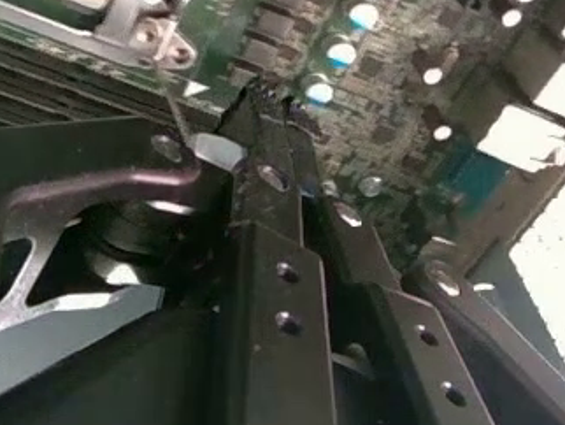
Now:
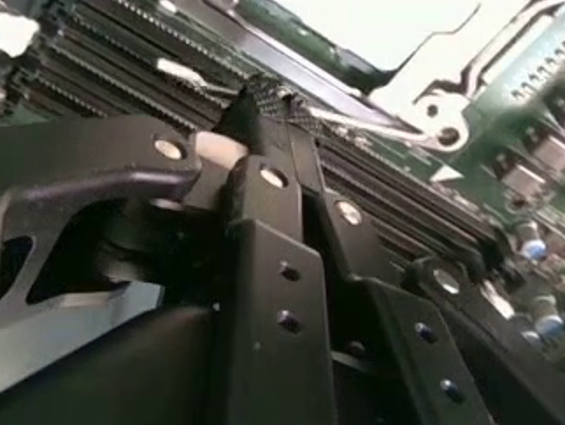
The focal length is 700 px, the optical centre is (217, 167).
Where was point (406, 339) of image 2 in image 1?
on the gripper
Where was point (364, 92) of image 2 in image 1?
[91, 31]
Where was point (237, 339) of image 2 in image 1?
on the gripper
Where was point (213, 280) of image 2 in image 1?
on the gripper
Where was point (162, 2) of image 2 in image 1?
out of view
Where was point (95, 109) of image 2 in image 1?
out of view
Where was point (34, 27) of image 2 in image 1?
out of view
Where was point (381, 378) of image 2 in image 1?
on the gripper
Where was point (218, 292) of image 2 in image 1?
on the gripper
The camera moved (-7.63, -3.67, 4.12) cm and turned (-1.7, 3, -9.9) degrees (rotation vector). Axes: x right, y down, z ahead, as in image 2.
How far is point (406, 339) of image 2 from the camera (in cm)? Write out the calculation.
In image 1: it moves with the camera, so can't triangulate
Depth by eye ~ 8.9 cm
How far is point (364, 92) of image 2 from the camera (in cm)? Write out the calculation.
In image 1: (91, 31)
Lens distortion: small
With the camera's turn undone = (91, 31) rotated by (1.7, -3, 9.9) degrees = (80, -15)
Disparity in x = 80 - 364 = -284 px
Pixels from centre = 80 - 217 = -137 px
Depth = (focal length * move right - pixels from centre * move ahead) / disparity = (700 * (-7.63) - (-137) * 4.12) / (-284) = (-5341 - (-564.44)) / (-284) = -4776.56 / (-284) = 16.8 cm
